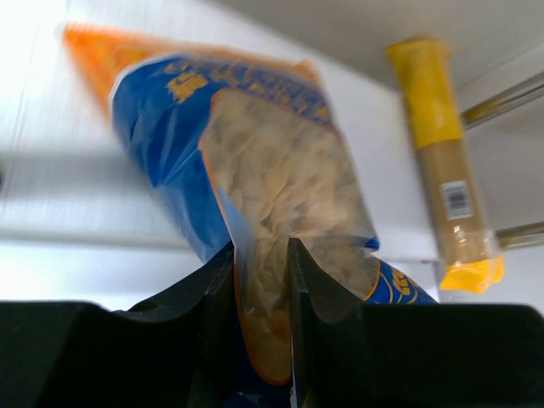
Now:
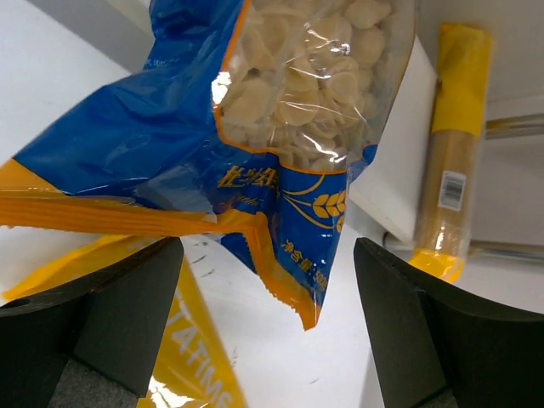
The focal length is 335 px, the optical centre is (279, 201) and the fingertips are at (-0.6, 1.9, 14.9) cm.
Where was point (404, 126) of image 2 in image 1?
[384, 163]
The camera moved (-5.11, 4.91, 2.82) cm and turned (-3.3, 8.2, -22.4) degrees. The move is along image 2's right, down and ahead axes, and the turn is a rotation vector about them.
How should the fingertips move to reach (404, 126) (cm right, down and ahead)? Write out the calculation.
In image 1: (384, 163)
Lens distortion: small
Corrected for the turn = (384, 163) rotated by (3.3, -8.2, 22.4) degrees = (345, 178)
Shift in x = 345 - 404 = -59 px
Pixels from centre = 345 - 279 = 66 px
Depth = (focal length * move right - pixels from centre * move ahead) / shift = (335 * (-5.11) - 66 * 2.82) / (-59) = (-1711.85 - 186.12) / (-59) = -1897.97 / (-59) = 32.2 cm
Right of the camera = (x - centre x) * depth / focal length = (404 - 279) * 32.2 / 335 = 12.0 cm
Down from the camera = (y - centre y) * depth / focal length = (126 - 201) * 32.2 / 335 = -7.2 cm
From the fingertips = (right, down, depth) - fingertips = (12.0, -7.2, 32.2) - (-0.6, 1.9, 14.9) = (12.6, -9.1, 17.3) cm
Between the fingers? no
